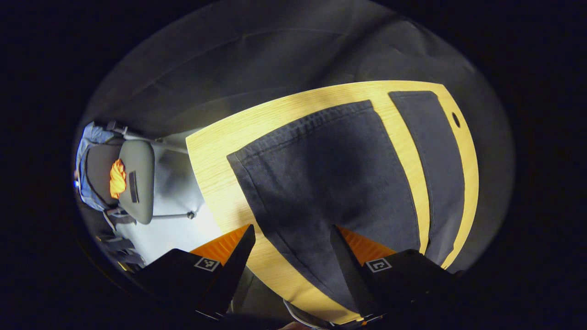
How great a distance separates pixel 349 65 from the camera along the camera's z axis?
530 mm

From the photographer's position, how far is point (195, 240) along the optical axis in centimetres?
77.6

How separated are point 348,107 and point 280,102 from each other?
0.304 ft

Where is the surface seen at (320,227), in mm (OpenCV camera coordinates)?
(35, 85, 169)

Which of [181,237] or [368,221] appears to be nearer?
[368,221]

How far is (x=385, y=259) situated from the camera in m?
0.06

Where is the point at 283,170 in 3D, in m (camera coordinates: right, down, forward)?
(-0.011, 0.004, 0.170)

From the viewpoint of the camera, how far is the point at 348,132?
0.579ft

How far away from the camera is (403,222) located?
172mm

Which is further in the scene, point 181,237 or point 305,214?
point 181,237

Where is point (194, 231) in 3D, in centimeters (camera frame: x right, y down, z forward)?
(-69.7, 51.0, 78.0)

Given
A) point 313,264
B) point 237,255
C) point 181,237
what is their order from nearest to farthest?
point 237,255 → point 313,264 → point 181,237

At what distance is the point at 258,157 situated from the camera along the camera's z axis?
0.556 feet

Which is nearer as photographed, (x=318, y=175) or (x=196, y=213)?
(x=318, y=175)

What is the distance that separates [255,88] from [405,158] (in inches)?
28.39

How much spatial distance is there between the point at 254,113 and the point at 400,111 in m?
0.23

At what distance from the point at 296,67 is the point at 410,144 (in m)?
0.60

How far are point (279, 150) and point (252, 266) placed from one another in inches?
7.77

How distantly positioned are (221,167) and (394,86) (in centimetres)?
33.0

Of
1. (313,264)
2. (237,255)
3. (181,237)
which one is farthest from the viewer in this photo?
(181,237)

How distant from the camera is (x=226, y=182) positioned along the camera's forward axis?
0.550 ft

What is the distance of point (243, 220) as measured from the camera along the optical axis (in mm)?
168

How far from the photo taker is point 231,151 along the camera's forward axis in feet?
0.55
